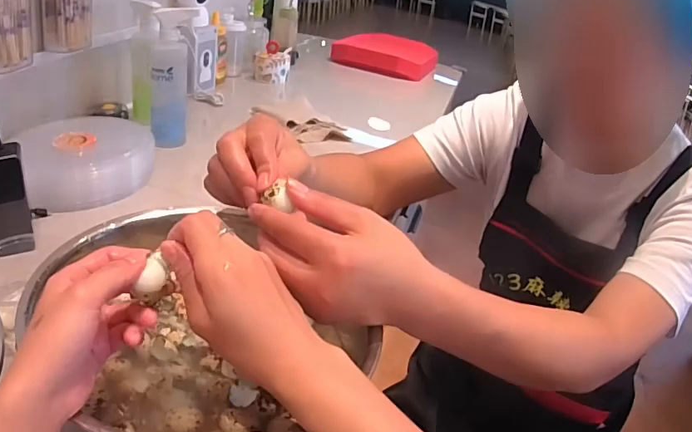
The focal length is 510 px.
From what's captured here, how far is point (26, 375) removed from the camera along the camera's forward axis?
0.708 feet

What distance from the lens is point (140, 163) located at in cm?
71.7

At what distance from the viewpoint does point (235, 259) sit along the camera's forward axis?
11.11 inches

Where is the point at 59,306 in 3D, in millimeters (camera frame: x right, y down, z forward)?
(-154, 46, 242)

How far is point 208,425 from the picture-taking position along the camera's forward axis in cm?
33.4

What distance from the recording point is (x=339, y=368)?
288 mm

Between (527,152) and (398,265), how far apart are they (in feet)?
1.369

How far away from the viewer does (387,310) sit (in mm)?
353

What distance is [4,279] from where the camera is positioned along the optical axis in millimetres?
468

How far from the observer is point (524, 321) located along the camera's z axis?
0.388 metres

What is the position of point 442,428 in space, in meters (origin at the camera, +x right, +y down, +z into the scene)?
(0.165, 0.329, 0.757)

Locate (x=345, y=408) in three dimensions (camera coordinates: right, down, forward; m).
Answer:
(0.002, 0.106, 0.269)

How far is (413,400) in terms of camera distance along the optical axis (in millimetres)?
788
